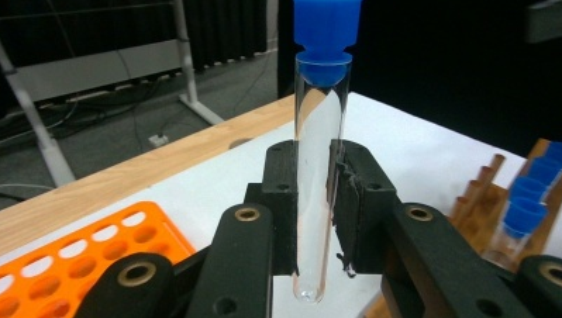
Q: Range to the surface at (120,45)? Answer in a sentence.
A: The estimated depth of the surface at (120,45) from the camera is 1.78 m.
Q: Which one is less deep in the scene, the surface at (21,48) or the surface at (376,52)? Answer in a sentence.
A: In this photo, of the surface at (21,48) and the surface at (376,52), the one closer to the camera is the surface at (376,52).
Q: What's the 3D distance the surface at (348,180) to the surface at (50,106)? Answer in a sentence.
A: The vector from the surface at (348,180) to the surface at (50,106) has a length of 2.19 m.
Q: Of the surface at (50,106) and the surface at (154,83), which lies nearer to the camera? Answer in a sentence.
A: Between the surface at (50,106) and the surface at (154,83), the one closer to the camera is the surface at (50,106).
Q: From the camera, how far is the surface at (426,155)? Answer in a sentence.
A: In this image, the depth of the surface at (426,155) is roughly 0.42 m.
